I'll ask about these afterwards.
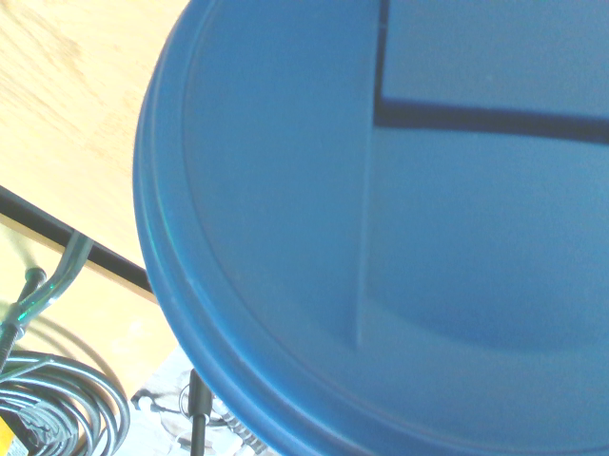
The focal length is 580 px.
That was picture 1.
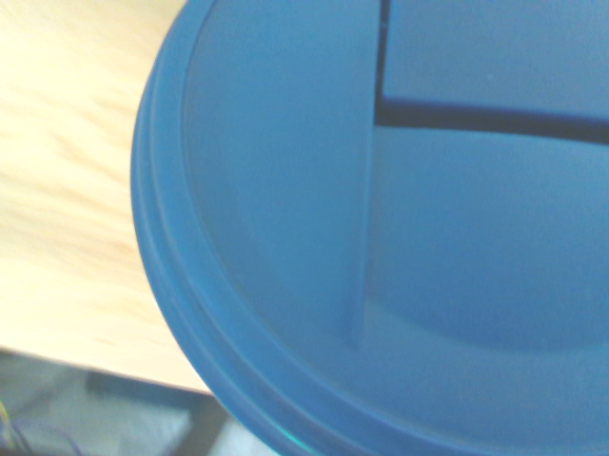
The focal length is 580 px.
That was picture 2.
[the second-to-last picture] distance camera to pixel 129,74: 32 centimeters
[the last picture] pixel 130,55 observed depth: 35 centimeters
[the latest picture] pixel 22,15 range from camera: 35 centimeters
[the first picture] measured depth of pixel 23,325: 47 centimeters
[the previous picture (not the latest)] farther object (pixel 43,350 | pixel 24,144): pixel 43,350
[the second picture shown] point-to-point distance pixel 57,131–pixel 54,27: 6 centimeters
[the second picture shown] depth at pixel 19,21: 35 centimeters
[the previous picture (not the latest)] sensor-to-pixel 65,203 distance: 35 centimeters
